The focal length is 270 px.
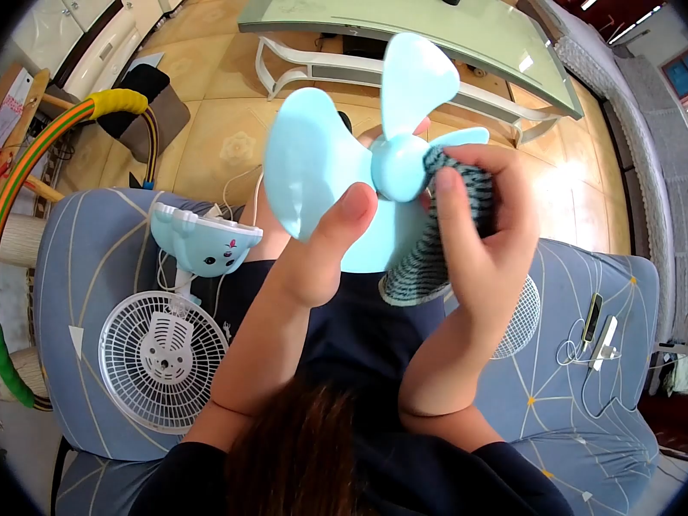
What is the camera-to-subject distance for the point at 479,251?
138 millimetres

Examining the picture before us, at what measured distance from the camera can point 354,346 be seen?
370mm

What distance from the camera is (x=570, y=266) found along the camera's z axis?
511 mm

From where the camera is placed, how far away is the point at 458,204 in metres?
0.136

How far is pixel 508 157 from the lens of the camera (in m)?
0.121

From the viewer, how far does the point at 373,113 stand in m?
0.937

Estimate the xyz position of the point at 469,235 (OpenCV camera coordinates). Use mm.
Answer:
(71, -13, 137)

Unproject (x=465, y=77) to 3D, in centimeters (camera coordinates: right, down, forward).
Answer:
(46.0, -68.6, 75.4)

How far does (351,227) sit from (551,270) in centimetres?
63.6

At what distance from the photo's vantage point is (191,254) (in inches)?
10.99

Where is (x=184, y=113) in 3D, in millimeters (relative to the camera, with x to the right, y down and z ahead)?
(-614, -546, 763)

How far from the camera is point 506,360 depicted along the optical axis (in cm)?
48.3

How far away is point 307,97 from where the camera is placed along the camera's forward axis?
0.108 m
